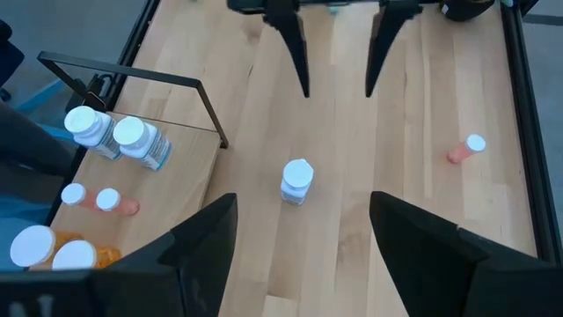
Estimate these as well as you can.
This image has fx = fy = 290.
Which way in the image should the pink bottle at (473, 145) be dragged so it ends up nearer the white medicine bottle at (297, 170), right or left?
Left
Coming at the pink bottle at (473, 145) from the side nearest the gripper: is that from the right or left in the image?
Left
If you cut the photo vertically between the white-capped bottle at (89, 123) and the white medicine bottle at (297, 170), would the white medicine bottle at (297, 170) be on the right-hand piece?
Yes
